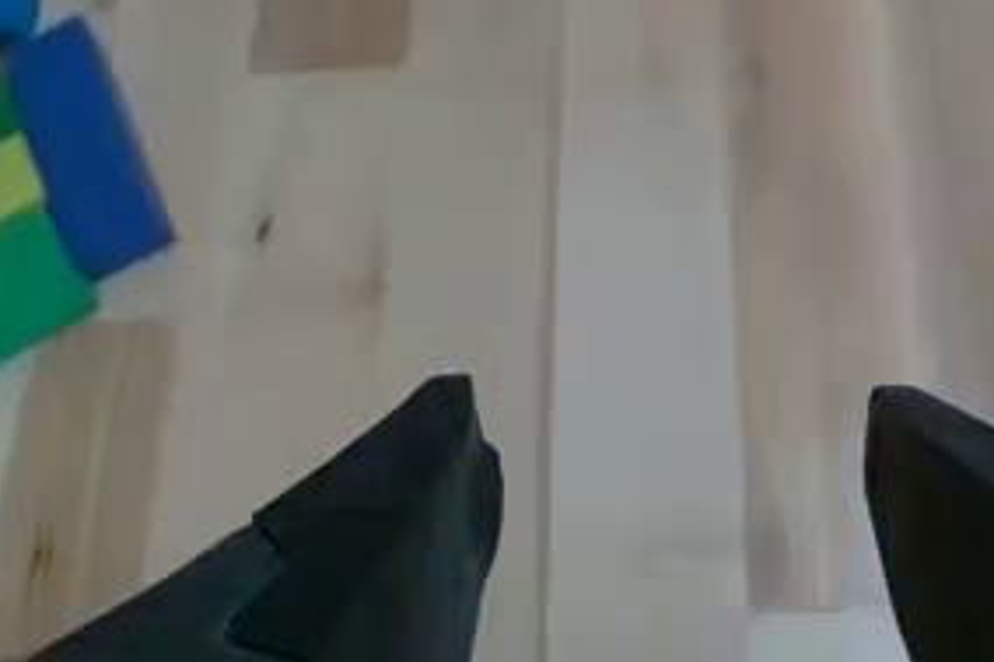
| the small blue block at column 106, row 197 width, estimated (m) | 0.025 |
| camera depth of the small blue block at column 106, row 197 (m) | 0.289 |
